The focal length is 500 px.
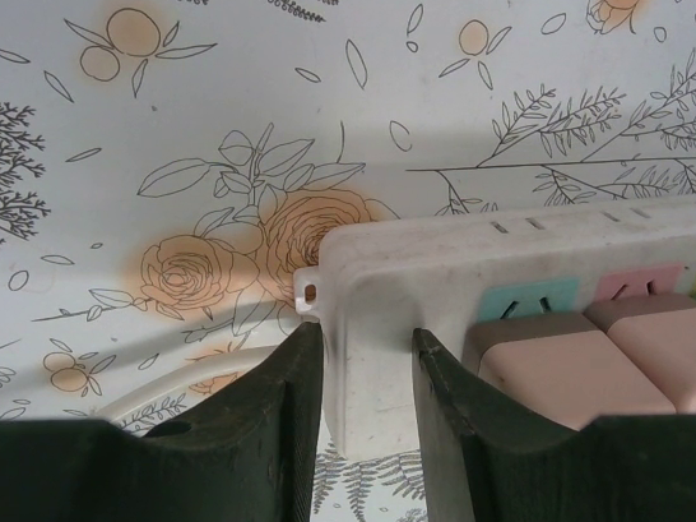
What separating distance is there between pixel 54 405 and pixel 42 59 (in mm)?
107

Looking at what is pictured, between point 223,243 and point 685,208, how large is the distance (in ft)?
0.521

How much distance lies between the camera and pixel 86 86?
12.4 cm

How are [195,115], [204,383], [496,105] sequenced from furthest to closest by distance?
1. [204,383]
2. [496,105]
3. [195,115]

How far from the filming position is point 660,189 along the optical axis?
187 mm

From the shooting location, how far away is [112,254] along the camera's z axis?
0.145 m

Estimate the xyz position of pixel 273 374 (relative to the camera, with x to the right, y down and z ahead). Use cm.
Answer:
(-1.6, 2.5, 10.9)

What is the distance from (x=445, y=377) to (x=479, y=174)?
0.078m

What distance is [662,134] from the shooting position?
17.5cm

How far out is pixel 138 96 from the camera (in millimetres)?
128

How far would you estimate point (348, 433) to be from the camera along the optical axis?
16.0 centimetres

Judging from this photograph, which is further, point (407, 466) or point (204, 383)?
point (407, 466)

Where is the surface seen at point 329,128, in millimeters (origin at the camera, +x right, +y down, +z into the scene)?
(-5, -38, 144)

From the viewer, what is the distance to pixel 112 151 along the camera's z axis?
13.2cm

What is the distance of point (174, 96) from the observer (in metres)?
0.130

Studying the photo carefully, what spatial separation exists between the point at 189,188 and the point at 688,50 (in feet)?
0.545

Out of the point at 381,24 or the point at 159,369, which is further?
the point at 159,369

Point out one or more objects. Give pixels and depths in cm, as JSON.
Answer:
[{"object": "pink plugs", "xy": [595, 374], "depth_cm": 13.0}, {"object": "strip", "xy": [468, 259], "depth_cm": 14.1}]
